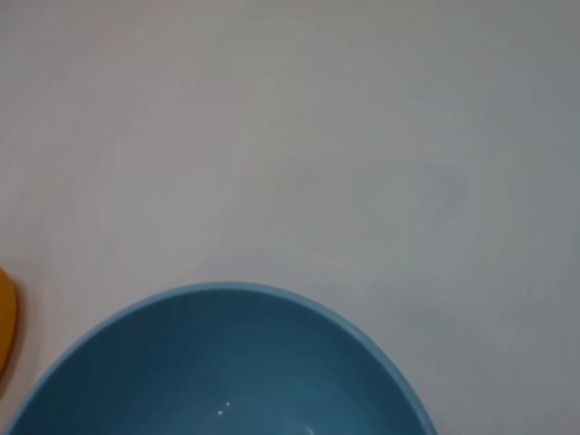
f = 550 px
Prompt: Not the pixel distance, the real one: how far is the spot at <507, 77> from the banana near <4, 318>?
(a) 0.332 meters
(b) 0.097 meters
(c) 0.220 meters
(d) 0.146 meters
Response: a

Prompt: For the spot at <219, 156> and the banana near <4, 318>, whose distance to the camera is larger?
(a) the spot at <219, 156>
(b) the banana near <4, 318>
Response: a

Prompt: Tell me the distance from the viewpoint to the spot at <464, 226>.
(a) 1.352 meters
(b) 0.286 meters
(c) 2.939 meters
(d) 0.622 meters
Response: b

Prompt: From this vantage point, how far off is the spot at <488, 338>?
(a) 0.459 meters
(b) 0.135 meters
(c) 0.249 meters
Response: c

